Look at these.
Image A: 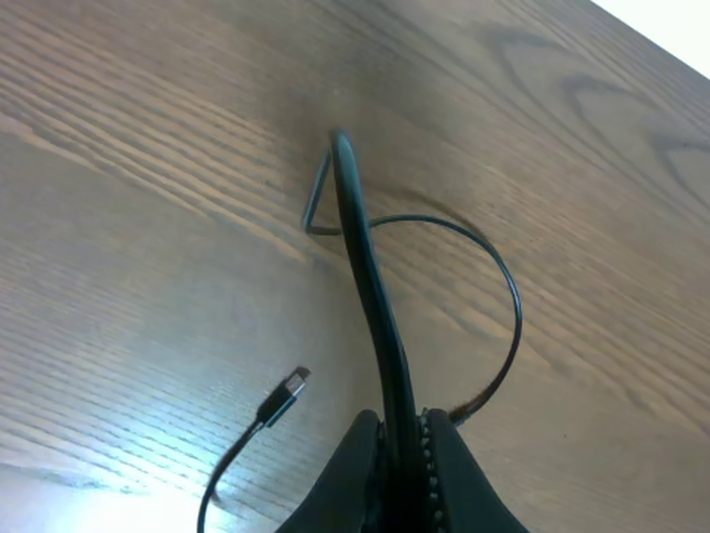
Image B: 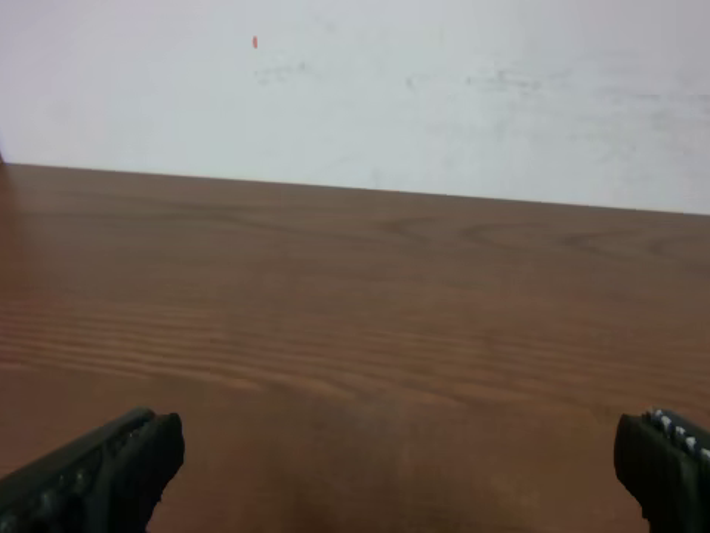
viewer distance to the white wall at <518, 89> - 53.1cm
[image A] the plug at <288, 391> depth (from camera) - 35.3cm
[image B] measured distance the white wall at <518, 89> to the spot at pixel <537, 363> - 33.4cm
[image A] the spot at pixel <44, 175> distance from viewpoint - 34.0cm
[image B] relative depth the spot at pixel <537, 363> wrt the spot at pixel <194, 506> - 8.8cm
